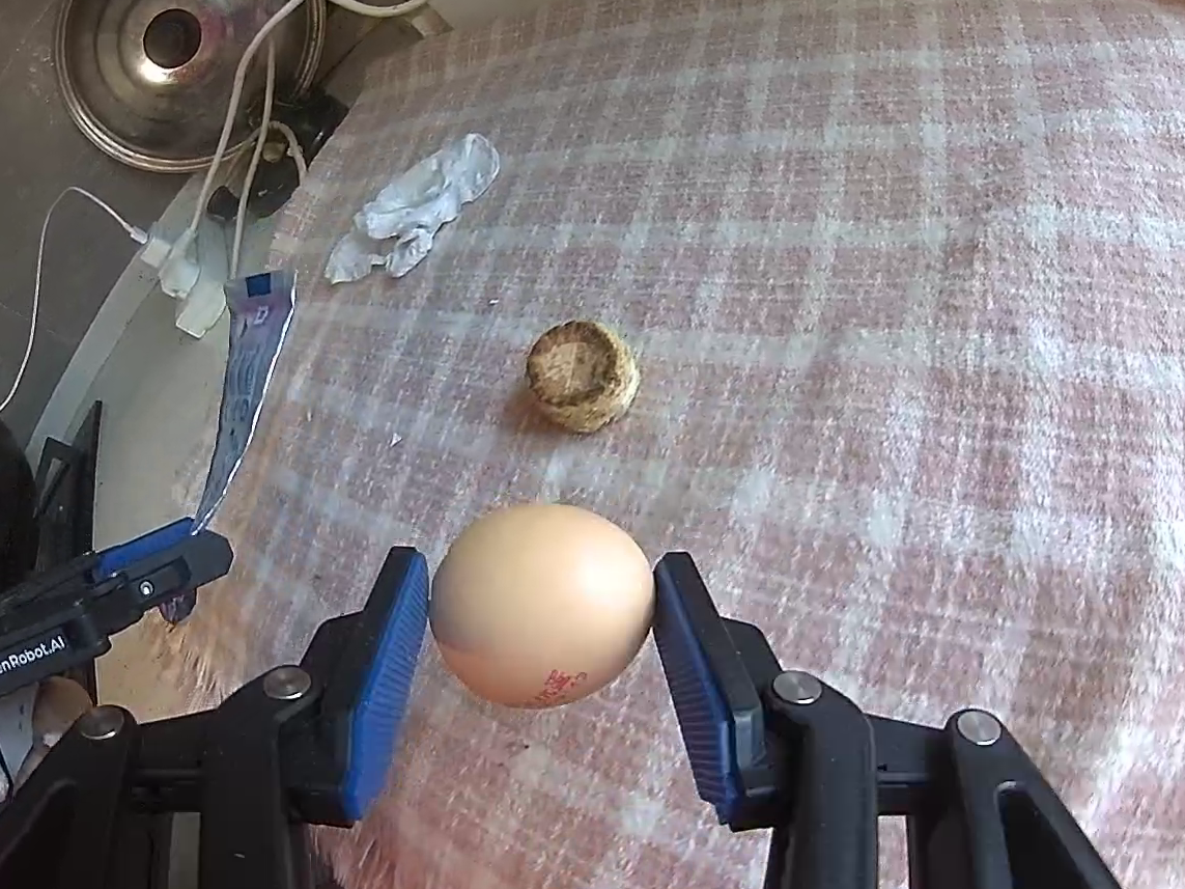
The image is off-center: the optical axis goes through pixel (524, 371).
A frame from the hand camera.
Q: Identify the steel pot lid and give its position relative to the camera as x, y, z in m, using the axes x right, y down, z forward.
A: (-0.340, -0.354, 0.482)
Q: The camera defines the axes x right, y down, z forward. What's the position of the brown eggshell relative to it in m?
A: (0.002, 0.034, 0.102)
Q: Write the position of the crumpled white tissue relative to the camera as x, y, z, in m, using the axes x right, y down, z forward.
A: (-0.060, -0.104, 0.336)
